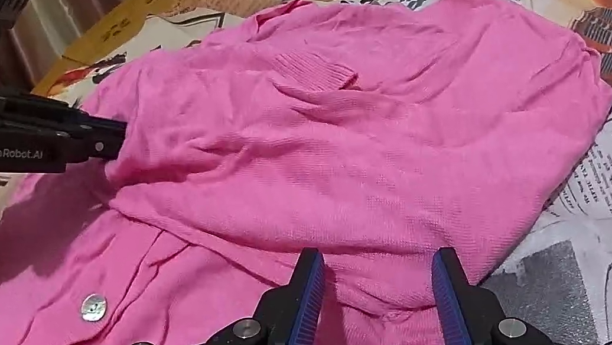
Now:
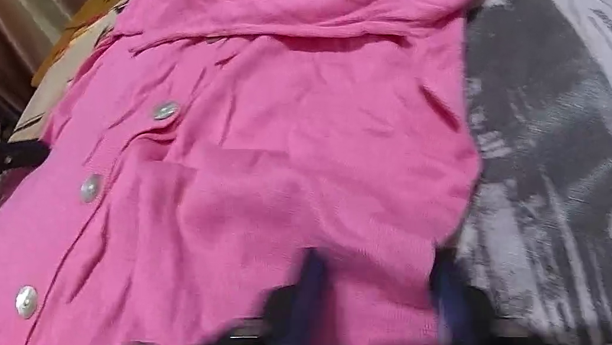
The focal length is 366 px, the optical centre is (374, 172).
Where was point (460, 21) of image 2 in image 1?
hidden
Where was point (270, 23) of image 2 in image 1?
[216, 227]
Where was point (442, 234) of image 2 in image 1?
out of view
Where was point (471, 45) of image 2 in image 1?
hidden
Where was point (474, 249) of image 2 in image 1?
out of view
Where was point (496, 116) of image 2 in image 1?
out of view
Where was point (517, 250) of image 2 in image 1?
out of view
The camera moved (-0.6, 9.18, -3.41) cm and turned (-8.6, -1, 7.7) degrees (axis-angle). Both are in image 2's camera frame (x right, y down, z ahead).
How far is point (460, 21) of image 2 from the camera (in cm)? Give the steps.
Same point in image 1: hidden, so can't triangulate
Depth ≈ 15.5 cm
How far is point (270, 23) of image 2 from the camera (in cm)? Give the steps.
Same point in image 1: (216, 227)
Lens distortion: too large to triangulate
Depth ≈ 18.3 cm
